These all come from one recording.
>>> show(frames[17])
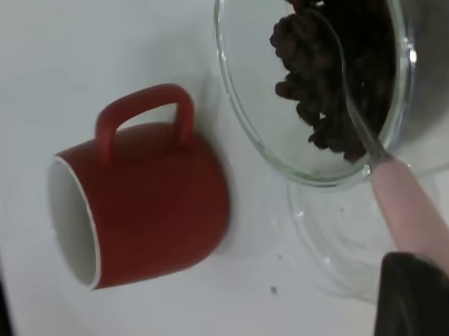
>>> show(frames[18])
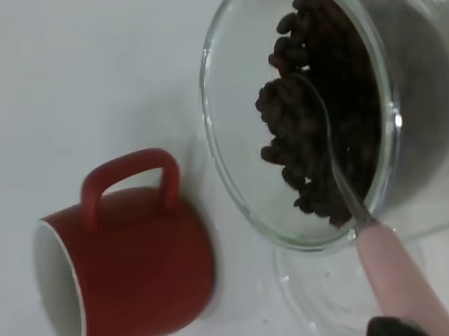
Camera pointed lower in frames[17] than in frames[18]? yes
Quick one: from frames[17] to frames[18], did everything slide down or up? down
